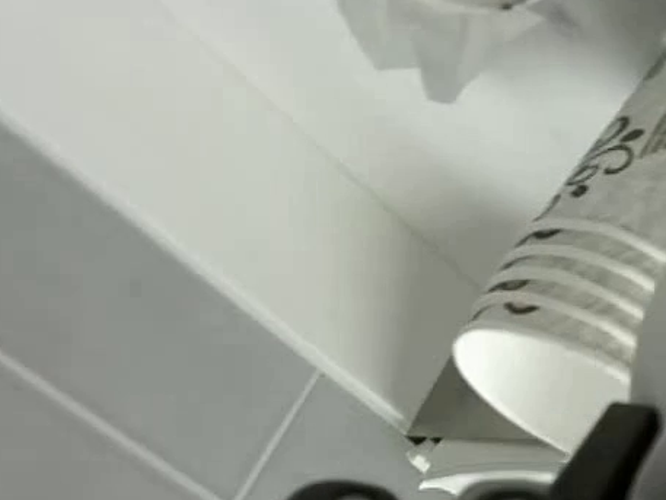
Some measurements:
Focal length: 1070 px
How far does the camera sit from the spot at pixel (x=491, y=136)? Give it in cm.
The camera is 54.2 cm from the spot at pixel (x=491, y=136).
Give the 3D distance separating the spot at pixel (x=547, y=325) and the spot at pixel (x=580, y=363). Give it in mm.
Looks like 16 mm.
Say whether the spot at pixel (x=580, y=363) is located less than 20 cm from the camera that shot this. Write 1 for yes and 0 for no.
0
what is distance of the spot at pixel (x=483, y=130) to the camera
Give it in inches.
I'd say 21.4 in.
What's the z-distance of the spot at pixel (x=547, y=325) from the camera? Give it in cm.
Depth: 32.8 cm.
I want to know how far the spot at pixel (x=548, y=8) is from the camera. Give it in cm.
44.1 cm, roughly.
